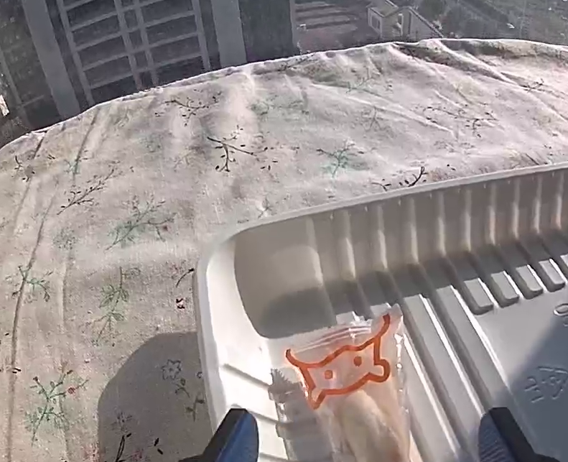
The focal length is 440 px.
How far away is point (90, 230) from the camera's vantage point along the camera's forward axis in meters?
0.255

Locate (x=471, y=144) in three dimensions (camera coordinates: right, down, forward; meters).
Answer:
(0.121, -0.061, 0.270)

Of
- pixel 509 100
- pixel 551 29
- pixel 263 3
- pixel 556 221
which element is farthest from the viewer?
pixel 551 29

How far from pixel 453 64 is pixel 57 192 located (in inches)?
13.48

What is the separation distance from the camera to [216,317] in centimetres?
16.1

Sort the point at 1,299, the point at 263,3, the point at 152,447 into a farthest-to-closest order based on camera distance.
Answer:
the point at 263,3
the point at 1,299
the point at 152,447

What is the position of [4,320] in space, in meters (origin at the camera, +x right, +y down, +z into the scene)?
(-0.165, 0.043, 0.215)

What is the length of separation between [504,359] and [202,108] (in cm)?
28.4

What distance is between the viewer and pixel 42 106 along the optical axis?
1.381ft

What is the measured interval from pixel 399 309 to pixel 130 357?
12.3cm

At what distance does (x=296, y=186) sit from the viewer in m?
0.252

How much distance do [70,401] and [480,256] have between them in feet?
0.677

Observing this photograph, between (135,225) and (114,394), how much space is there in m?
0.107

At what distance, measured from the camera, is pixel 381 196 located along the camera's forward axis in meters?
0.192

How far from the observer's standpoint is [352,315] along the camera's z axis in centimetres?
18.4

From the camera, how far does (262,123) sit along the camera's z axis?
31.2 cm

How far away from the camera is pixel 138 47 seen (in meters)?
0.410

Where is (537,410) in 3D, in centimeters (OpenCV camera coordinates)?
(9.7, 6.8, 13.9)

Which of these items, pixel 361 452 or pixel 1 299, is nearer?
pixel 361 452

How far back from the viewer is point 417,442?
140 millimetres

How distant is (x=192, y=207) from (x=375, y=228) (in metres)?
0.111

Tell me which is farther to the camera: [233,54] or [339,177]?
[233,54]
